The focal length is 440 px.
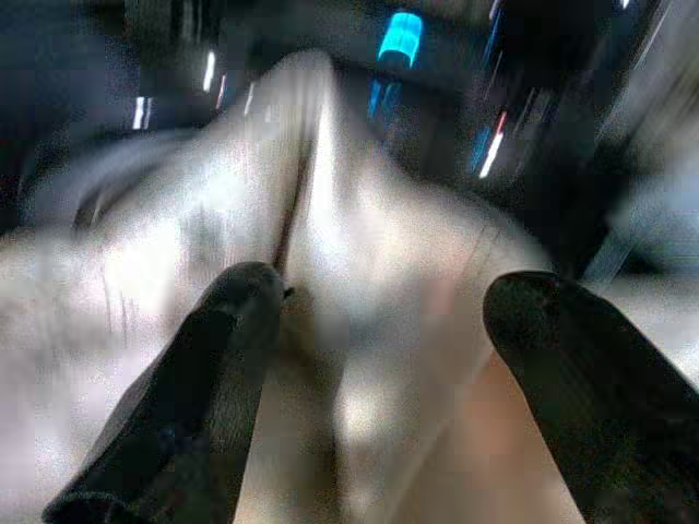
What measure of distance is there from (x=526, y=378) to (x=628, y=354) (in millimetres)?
24

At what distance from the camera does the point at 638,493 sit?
0.197ft

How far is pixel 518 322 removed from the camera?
90 mm

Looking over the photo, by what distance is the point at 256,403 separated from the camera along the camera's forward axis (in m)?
0.082

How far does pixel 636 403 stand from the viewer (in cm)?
6.0

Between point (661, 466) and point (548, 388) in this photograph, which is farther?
point (548, 388)

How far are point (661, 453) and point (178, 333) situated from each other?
70mm

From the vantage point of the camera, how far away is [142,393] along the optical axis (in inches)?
2.41

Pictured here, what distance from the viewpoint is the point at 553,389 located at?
0.078 metres

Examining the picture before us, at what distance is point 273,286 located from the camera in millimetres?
94

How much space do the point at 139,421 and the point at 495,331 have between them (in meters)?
0.073

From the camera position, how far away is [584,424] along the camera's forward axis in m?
0.070

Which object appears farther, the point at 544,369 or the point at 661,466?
the point at 544,369

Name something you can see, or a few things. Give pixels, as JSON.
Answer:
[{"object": "cream cloth", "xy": [362, 273]}]

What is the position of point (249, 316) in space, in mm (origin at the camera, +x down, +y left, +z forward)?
(10, 18, 77)

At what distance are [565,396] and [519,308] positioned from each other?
2.0 centimetres

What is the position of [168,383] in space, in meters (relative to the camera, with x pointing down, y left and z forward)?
(0.018, 0.025, 0.062)
